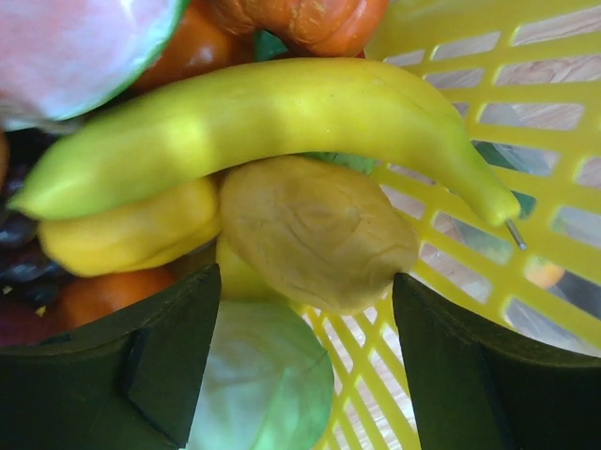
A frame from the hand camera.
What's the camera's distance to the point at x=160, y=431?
9.1 cm.
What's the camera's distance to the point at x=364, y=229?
13.5 cm.
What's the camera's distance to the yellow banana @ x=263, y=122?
12.7 cm.
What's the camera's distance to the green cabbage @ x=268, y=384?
14.5 cm.
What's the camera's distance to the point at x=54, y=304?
17.8 cm.
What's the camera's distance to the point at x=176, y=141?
12.0 cm.
